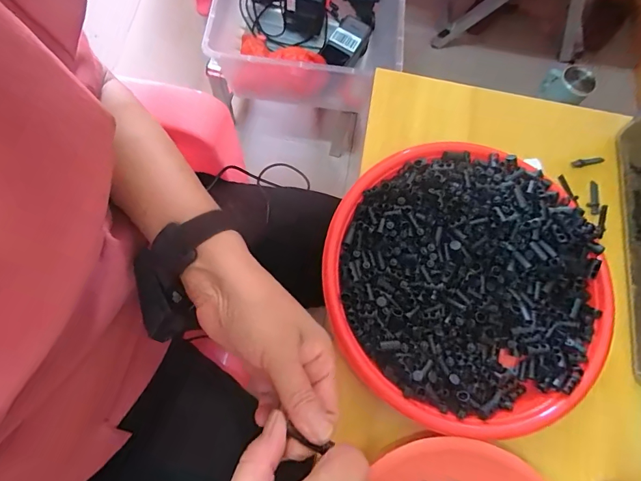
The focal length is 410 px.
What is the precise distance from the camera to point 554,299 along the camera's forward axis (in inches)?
14.42

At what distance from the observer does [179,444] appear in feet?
1.576

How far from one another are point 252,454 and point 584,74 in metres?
0.867

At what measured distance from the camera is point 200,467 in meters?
0.473

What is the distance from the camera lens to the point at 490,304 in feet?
1.181

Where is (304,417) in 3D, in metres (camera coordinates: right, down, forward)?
(-0.010, 0.100, 0.243)

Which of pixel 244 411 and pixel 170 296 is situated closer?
pixel 170 296

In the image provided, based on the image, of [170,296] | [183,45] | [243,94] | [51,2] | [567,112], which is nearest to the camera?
[51,2]

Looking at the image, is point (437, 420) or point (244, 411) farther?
point (244, 411)

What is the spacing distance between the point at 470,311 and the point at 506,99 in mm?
233

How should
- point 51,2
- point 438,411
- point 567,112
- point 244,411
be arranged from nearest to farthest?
point 51,2 < point 438,411 < point 567,112 < point 244,411

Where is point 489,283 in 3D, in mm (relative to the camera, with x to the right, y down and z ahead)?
(142, 35, 359)

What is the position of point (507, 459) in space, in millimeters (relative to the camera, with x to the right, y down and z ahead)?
(138, 161, 326)

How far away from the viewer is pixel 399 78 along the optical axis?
16.93 inches

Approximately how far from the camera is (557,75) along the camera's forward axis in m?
0.784

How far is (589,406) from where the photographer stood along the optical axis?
1.525 ft

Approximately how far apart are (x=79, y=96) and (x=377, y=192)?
0.238 meters

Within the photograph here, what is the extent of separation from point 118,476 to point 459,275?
1.333ft

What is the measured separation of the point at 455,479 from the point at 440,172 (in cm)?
24.6

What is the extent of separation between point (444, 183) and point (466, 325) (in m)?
0.120

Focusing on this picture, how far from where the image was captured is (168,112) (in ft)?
1.325

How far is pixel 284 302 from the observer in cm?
26.4

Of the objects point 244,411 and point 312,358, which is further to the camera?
point 244,411
